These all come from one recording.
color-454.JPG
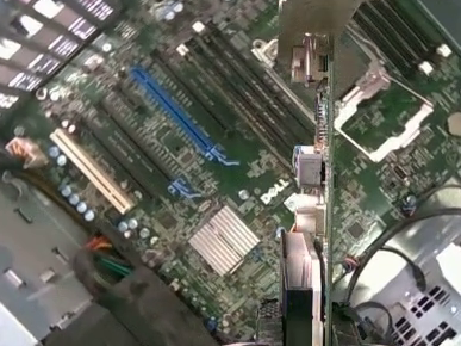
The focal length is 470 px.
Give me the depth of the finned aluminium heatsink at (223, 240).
15.2 inches
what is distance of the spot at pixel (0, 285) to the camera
10.7 inches
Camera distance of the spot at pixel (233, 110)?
15.3 inches
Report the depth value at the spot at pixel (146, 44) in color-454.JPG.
15.5 inches
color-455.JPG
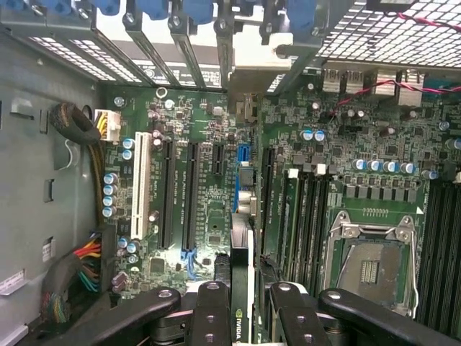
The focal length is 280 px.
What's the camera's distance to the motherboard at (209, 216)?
9.4 inches
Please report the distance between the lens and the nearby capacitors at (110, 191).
9.1 inches
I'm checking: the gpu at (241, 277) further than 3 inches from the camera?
yes
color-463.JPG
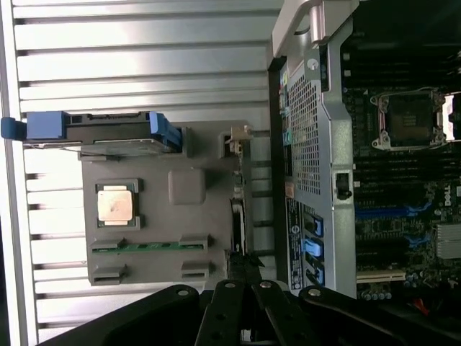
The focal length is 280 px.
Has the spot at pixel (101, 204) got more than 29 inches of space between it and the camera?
no
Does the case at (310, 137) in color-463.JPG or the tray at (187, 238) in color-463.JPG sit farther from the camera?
the tray
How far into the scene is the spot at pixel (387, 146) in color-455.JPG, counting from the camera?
9.2 inches
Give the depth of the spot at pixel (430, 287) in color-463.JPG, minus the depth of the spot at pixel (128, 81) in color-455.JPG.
5.6 inches
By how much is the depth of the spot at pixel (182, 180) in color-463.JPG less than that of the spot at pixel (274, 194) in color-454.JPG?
6.3 inches
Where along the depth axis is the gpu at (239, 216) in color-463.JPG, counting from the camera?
11.7 inches
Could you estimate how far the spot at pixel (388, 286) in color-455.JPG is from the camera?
9.5 inches
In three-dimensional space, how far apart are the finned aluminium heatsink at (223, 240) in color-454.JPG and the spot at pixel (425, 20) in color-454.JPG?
9.7 inches
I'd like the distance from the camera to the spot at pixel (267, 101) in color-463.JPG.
14.7 inches
